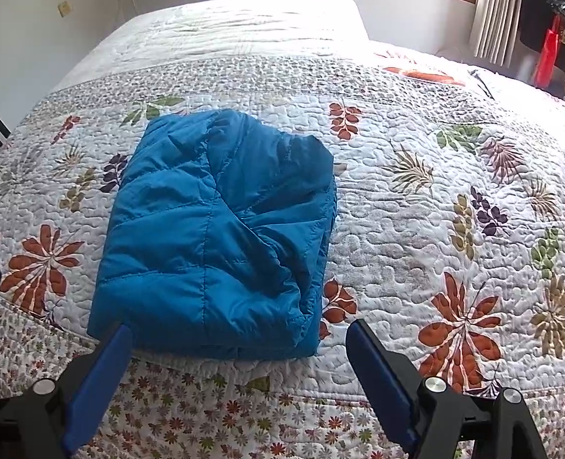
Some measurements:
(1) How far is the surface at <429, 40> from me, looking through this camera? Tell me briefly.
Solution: Maybe 159.2 cm.
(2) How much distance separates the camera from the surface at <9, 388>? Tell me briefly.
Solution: Around 24.0 cm.
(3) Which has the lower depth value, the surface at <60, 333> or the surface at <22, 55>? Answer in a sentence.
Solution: That's the surface at <60, 333>.
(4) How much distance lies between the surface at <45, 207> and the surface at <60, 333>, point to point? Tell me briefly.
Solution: Close to 25.3 cm.
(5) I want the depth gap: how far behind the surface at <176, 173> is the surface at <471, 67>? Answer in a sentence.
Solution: I'd say 93.8 cm.
